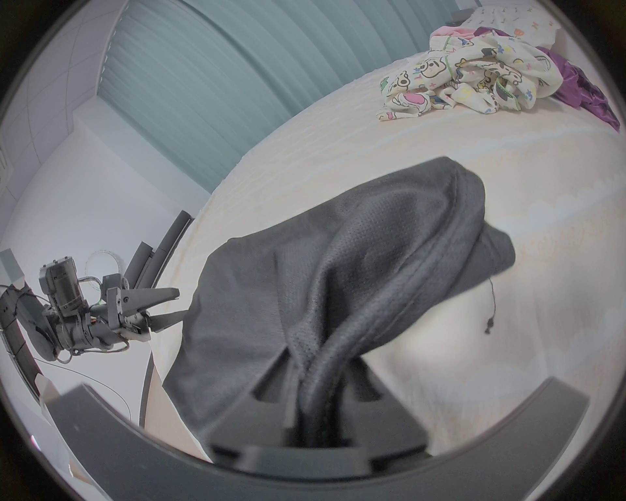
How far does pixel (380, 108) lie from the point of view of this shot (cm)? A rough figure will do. 24 cm
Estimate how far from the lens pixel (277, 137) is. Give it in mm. 705 mm
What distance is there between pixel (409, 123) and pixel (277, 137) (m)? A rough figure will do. 0.72 m
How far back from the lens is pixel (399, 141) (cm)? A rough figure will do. 16 cm
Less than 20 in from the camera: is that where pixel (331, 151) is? yes
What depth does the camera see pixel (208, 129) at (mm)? 1370 mm
